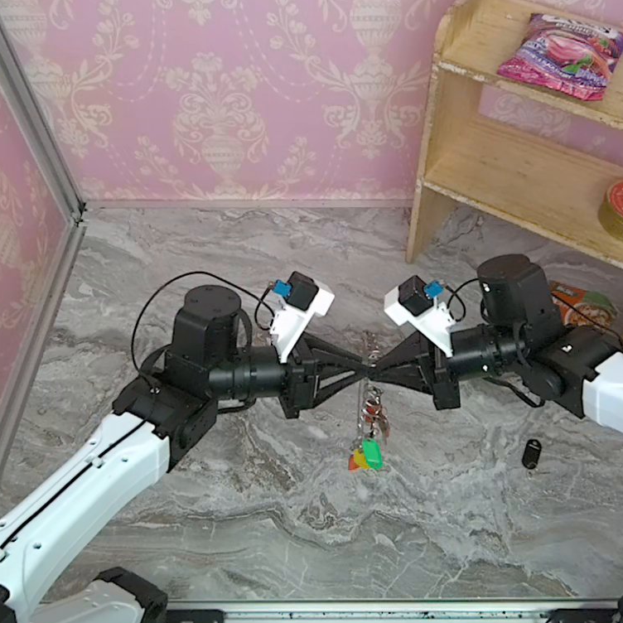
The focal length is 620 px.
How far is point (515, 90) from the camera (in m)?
0.779
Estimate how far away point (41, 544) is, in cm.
44.9
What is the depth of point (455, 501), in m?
0.859
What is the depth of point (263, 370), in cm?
65.8
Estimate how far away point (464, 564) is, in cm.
80.7
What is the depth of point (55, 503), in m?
0.476
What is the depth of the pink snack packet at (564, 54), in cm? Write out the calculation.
Opposite edges: (516, 41), (613, 68)
Actual size ≈ 12.4 cm
Size in pixels = sqrt((613 - 516)^2 + (68 - 41)^2) = 101 px
Depth = focal length * actual size / size in pixels = 620 * 12.4 / 101 = 76.1 cm
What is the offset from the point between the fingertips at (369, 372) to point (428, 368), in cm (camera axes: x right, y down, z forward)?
6.5, -1.3, -4.4
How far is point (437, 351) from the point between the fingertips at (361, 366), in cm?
9.9
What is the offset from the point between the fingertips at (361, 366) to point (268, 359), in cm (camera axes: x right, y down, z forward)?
-10.3, -1.8, -6.0
